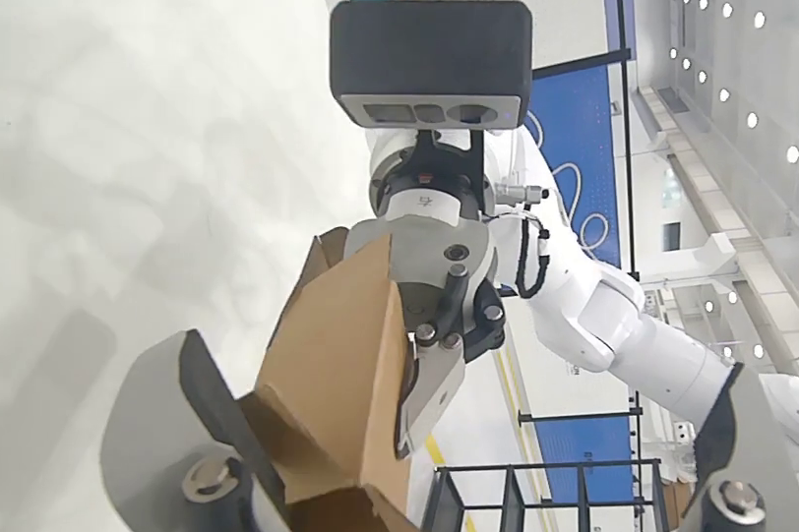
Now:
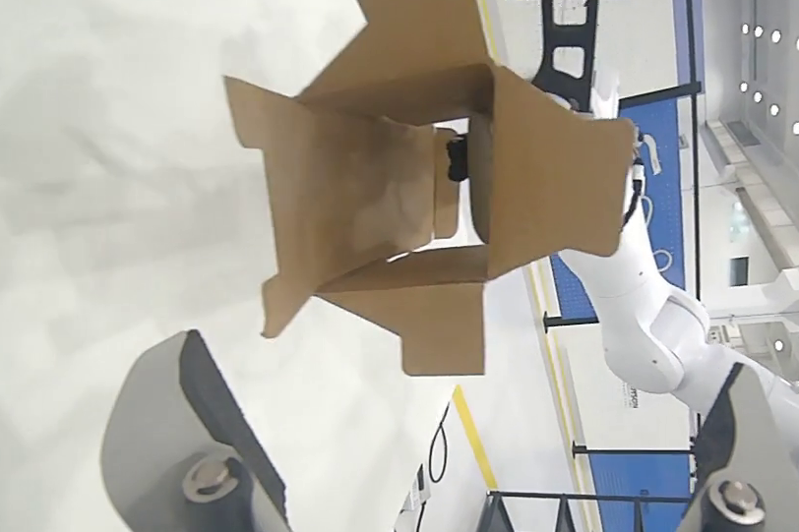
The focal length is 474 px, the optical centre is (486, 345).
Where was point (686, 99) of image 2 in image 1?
[616, 66]
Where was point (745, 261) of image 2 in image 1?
[677, 226]
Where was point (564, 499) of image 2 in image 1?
[511, 469]
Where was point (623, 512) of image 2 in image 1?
[568, 478]
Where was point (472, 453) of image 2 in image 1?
hidden
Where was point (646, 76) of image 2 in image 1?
[576, 40]
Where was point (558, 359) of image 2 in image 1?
hidden
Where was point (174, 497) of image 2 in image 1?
on the gripper
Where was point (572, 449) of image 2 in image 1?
[518, 419]
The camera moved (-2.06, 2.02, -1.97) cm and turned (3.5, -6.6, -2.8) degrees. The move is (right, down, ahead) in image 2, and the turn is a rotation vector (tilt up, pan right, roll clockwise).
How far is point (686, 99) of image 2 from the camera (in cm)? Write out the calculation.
Same point in image 1: (616, 66)
Lens distortion: small
With the camera's turn undone = (616, 66) rotated by (-3.5, 6.6, 2.8) degrees = (685, 101)
Shift in y = 101 - 99 = 2 px, too small to triangulate
Depth ≈ 252.2 cm
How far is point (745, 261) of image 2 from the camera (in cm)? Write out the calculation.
Same point in image 1: (677, 226)
Lens distortion: small
With the camera's turn undone = (677, 226) rotated by (-3.5, 6.6, 2.8) degrees = (746, 262)
Shift in x = 746 - 745 = 1 px, too small to triangulate
Depth ≈ 605.0 cm
